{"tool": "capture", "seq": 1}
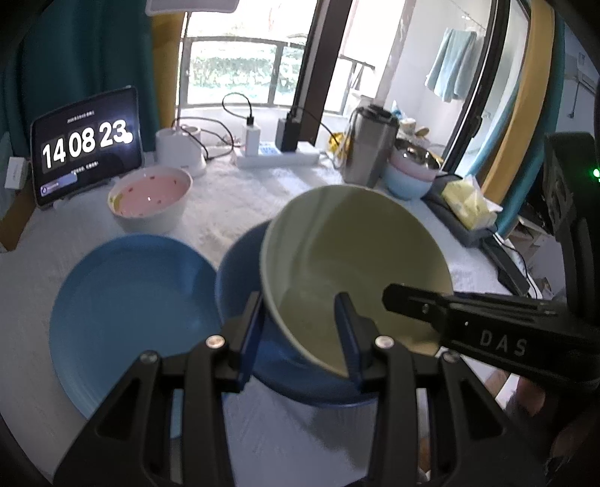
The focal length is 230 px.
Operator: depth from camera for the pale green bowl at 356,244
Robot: Approx. 0.168m.
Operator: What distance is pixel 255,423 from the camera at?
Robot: Approx. 0.145m.
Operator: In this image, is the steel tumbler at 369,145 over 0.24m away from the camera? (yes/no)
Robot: Yes.
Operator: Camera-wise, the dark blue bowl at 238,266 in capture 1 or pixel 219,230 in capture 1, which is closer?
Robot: The dark blue bowl at 238,266 in capture 1.
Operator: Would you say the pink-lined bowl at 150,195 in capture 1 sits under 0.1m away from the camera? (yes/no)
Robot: No.
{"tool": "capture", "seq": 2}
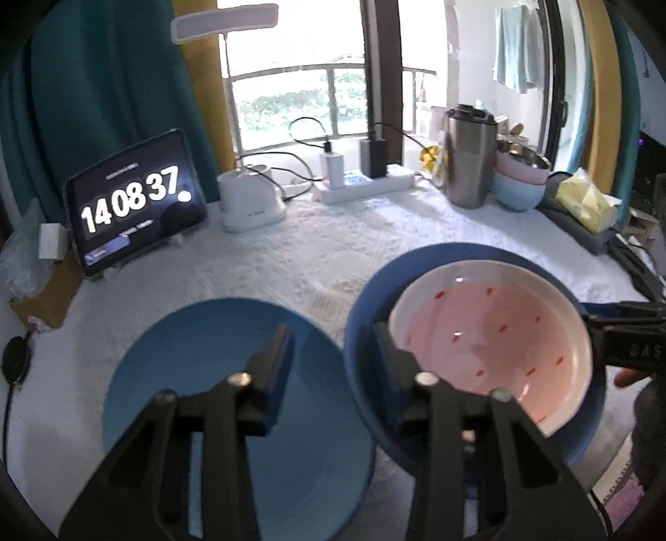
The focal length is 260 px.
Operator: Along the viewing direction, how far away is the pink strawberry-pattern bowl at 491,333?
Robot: Approx. 0.145m.
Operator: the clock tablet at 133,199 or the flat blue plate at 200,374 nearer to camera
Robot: The flat blue plate.
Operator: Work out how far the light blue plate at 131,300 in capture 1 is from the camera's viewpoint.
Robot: Approx. 0.185m.
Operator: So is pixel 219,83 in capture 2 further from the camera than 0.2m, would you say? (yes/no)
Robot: Yes.
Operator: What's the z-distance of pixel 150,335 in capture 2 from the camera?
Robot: Approx. 0.163m.
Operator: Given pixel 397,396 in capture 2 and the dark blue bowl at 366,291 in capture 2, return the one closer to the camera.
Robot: Pixel 397,396 in capture 2.
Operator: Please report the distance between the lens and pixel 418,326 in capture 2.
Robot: Approx. 0.141m.
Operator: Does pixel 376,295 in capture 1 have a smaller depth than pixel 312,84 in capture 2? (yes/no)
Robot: Yes.
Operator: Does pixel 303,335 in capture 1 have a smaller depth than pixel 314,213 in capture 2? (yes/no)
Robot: Yes.
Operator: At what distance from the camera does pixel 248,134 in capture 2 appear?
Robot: Approx. 1.680m.
